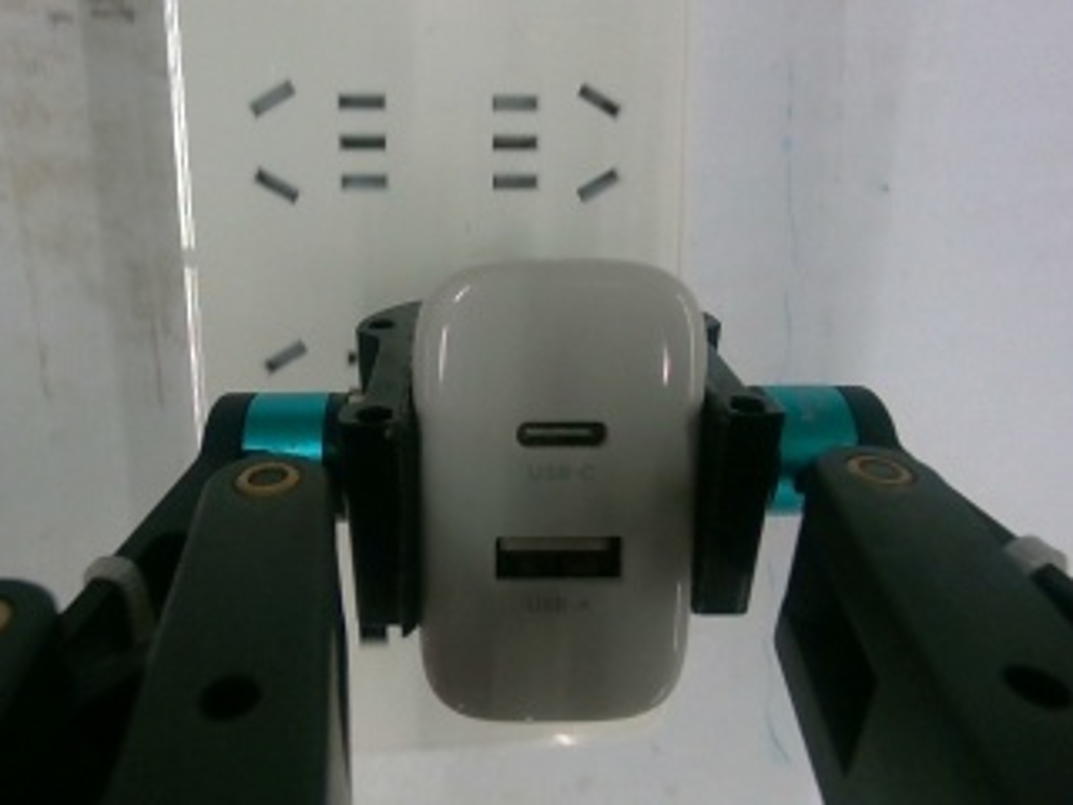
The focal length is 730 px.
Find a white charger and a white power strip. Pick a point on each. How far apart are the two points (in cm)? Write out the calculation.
White charger: at (558, 343), depth ≈ 8.9 cm
White power strip: at (430, 135), depth ≈ 11.8 cm
Offset across the image ≈ 4.0 cm
Depth offset = 11.8 − 8.9 = 2.9 cm
Straight-line distance = √(offset across the image² + depth offset²) = √(4.0² + 2.9²) = 4.9 cm
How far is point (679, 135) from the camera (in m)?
0.12
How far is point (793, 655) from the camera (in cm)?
8.1
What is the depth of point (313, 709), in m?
0.05
